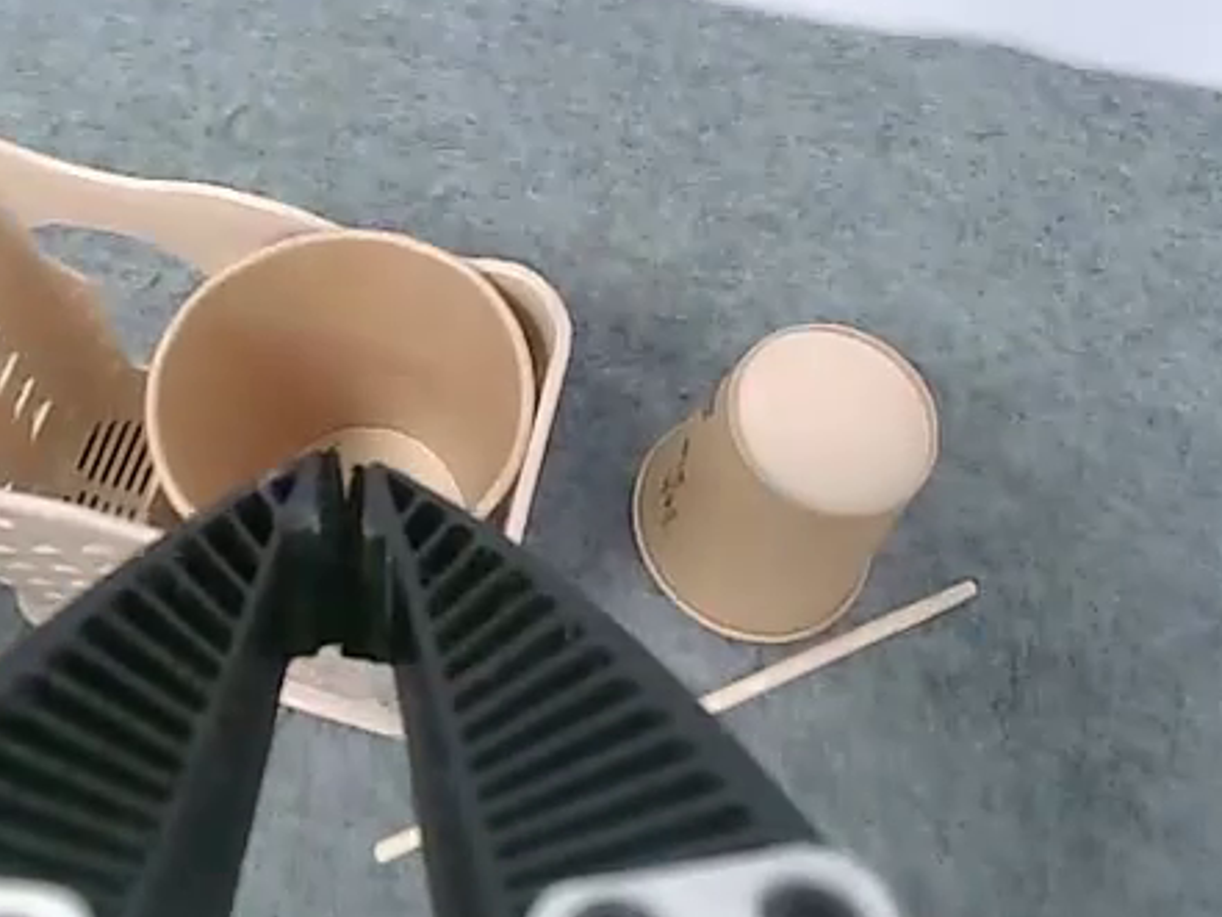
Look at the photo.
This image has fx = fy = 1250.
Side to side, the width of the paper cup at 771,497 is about 6.0 cm.
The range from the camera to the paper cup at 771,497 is 31.3 cm.
